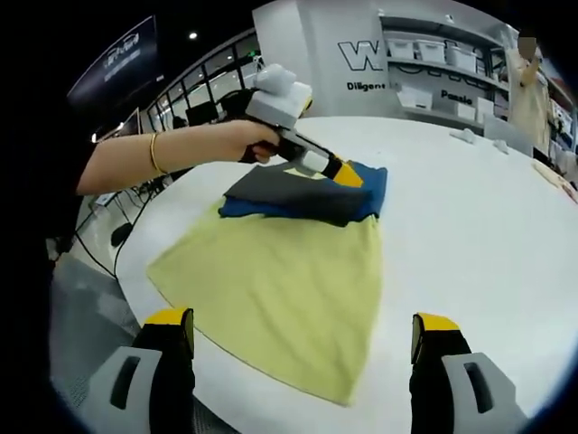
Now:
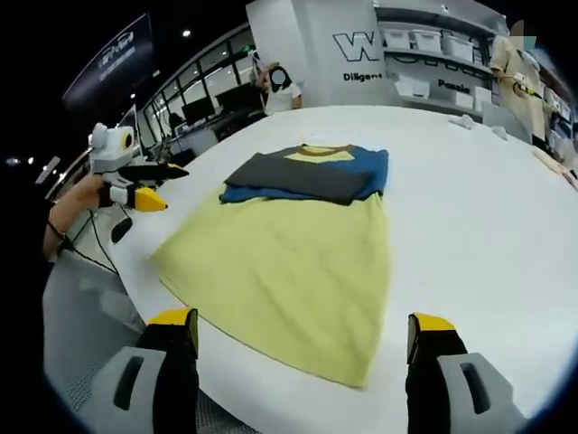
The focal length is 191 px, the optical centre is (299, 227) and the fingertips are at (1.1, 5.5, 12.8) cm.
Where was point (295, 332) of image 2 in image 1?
[288, 350]
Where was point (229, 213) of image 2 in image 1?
[228, 228]
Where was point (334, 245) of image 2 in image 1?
[328, 267]
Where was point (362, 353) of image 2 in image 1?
[349, 372]
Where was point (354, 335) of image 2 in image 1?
[342, 355]
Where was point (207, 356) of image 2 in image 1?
[205, 368]
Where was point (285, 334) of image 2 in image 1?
[278, 352]
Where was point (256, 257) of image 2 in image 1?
[253, 275]
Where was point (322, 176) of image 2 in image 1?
[320, 194]
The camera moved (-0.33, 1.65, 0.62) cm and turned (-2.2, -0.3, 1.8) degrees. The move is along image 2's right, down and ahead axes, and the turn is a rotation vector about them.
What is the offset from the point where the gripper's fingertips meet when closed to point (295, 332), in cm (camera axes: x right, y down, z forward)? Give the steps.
Match in image 1: (288, 350)
Lens distortion: too large to triangulate
Estimated depth ≈ 15.2 cm
Right of the camera ≈ -0.3 cm
Down from the camera ≈ 9.4 cm
From the fingertips = (right, down, depth) − fingertips = (-0.3, 9.4, 15.2) − (1.1, 5.5, 12.8) = (-1.4, 3.9, 2.4) cm
Between the fingers? no
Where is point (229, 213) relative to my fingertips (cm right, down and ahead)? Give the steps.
Match in image 1: (228, 228)
Lens distortion: small
With the camera's turn undone = (228, 228) rotated by (2.2, 0.3, -1.8) degrees = (229, 223)
Disparity in y = 223 − 213 = 10 px
Pixels from centre = 223 − 227 = -4 px
Depth = (focal length × move down − pixels from centre × move ahead) / disparity = (191 × 1.65 − (-4) × 0.62) / 10 = (315.15 − (-2.48)) / 10 = 317.63 / 10 = 31.8 cm
Right of the camera ≈ -12.1 cm
Down from the camera ≈ -2.3 cm
From the fingertips = (right, down, depth) − fingertips = (-12.1, -2.3, 31.8) − (1.1, 5.5, 12.8) = (-13.2, -7.8, 19.0) cm
Between the fingers? no
